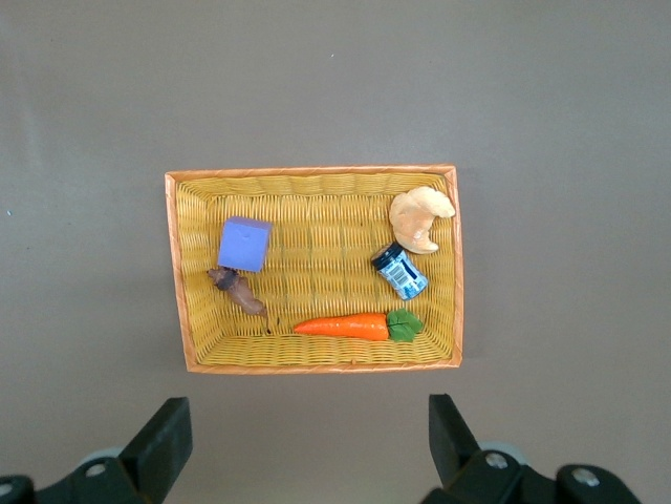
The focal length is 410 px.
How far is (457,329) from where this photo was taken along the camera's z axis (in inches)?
22.66

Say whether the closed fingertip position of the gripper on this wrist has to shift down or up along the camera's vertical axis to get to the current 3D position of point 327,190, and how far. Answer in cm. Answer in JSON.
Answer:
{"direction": "up", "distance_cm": 15.1}

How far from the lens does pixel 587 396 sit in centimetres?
64.1

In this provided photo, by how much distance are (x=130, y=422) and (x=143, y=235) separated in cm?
30.3

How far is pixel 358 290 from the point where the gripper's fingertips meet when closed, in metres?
0.46

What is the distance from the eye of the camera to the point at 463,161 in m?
0.60

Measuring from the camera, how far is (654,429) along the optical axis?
646 millimetres

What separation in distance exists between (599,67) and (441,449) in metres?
0.66

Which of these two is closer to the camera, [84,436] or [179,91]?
[179,91]

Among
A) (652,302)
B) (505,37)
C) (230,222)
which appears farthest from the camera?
(652,302)

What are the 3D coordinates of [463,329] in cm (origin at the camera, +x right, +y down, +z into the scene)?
(19.6, 11.7, 63.0)

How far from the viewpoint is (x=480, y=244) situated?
616mm

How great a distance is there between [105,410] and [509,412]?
2.125ft

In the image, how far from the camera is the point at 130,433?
650 mm

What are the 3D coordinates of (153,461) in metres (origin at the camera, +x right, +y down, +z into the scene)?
(-0.054, 0.061, 0.118)

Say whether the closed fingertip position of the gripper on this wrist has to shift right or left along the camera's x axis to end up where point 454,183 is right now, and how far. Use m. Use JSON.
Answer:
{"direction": "right", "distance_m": 0.169}

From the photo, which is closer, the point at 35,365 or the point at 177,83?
the point at 177,83

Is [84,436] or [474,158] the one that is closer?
[474,158]

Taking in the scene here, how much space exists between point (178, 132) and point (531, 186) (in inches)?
20.95

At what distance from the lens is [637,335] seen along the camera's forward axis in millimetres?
629

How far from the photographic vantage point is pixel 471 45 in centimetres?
58.5

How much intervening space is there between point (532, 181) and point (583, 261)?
0.15 m

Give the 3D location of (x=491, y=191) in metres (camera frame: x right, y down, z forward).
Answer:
(0.230, -0.093, 0.607)

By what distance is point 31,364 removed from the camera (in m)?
0.64

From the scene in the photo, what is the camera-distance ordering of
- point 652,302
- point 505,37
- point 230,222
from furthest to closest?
1. point 652,302
2. point 505,37
3. point 230,222

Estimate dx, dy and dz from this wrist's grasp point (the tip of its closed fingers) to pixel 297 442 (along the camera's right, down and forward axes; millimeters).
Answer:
(-55, 244, 487)

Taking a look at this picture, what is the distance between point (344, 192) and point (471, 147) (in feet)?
0.66
